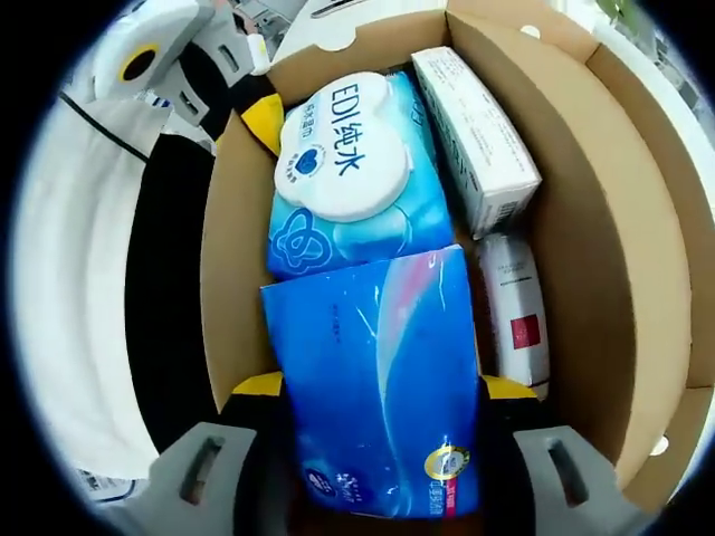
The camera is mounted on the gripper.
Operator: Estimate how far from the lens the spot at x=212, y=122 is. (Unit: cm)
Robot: 10.9 cm.
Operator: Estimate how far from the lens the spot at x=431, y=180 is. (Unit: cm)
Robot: 9.8 cm.
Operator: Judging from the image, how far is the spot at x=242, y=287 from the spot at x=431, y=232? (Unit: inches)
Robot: 3.7 in.
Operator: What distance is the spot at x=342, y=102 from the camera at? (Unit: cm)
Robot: 11.1 cm.
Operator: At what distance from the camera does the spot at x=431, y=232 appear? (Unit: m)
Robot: 0.096 m.
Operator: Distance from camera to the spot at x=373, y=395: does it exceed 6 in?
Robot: Nope.
